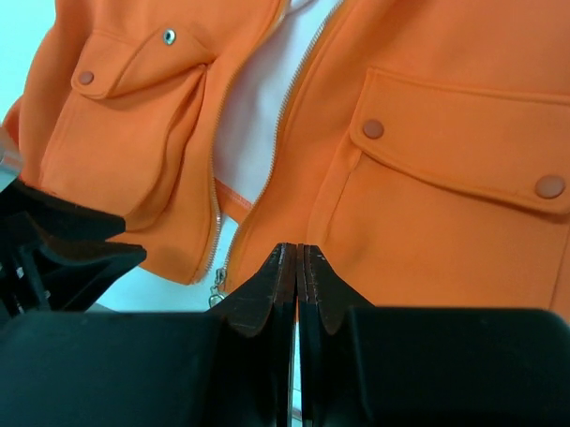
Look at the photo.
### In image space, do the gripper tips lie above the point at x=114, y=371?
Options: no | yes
yes

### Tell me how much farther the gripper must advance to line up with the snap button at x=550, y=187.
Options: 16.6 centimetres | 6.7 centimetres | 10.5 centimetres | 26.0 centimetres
6.7 centimetres

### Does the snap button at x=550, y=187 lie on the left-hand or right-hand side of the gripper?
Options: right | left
right

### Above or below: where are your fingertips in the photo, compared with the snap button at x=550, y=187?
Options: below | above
below

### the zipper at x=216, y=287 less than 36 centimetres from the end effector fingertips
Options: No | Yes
Yes

